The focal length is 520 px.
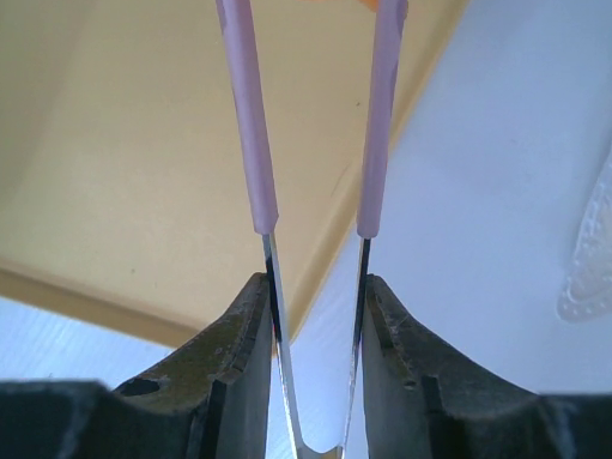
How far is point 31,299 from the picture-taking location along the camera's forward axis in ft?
0.926

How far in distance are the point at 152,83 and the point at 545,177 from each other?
199mm

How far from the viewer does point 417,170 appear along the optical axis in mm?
258

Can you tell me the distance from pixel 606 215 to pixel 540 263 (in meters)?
0.042

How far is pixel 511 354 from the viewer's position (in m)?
0.314

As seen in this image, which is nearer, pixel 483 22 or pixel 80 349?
pixel 483 22

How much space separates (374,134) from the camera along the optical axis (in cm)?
16.1

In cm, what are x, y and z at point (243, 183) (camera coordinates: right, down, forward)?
(-3.1, -2.3, 26.0)

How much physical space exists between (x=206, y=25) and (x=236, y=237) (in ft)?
0.345

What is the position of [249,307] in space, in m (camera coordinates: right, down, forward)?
(-0.012, 0.017, 0.114)

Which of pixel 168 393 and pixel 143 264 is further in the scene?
pixel 143 264

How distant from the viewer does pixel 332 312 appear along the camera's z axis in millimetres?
296

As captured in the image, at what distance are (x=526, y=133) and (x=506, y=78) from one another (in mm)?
31

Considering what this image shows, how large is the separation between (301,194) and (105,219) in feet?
0.331

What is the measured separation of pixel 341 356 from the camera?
0.311m

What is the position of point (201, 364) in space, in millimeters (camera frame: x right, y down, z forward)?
(-17, 22, 83)

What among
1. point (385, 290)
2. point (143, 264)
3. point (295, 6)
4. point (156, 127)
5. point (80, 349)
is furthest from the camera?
point (80, 349)

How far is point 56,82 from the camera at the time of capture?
0.775ft

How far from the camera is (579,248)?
0.275 m

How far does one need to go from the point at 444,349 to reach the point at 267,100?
0.175 m

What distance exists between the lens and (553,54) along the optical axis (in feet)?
0.766

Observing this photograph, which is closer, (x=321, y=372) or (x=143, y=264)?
(x=143, y=264)

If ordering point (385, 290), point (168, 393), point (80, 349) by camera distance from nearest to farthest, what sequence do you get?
point (168, 393) → point (385, 290) → point (80, 349)
